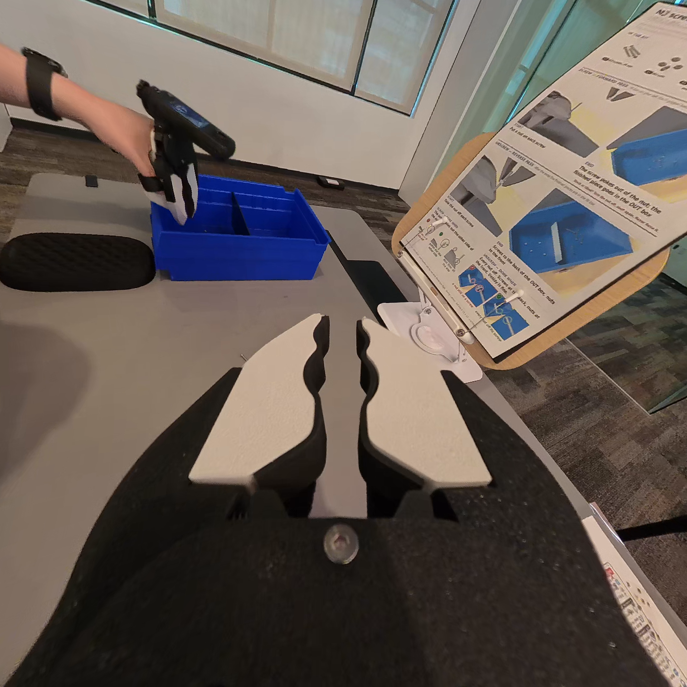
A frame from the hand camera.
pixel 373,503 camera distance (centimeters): 36.2
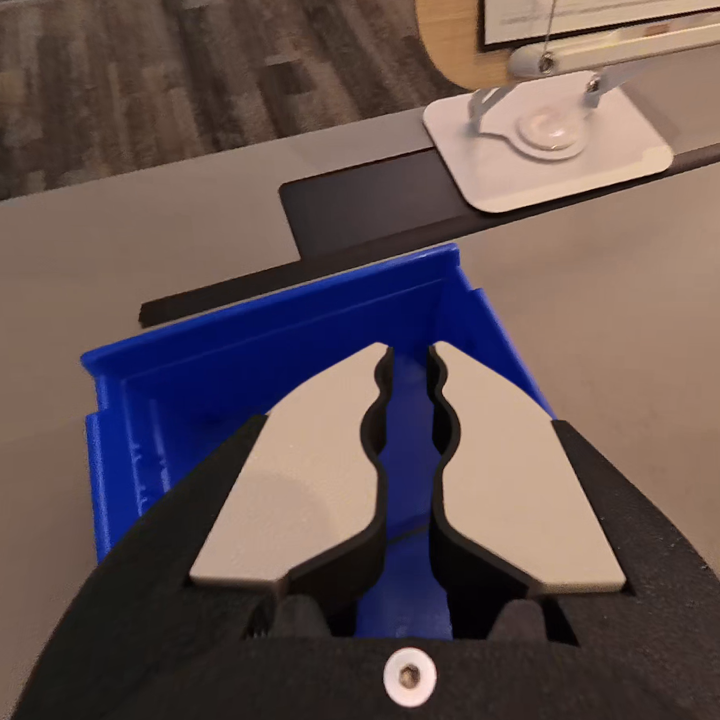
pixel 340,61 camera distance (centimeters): 176.3
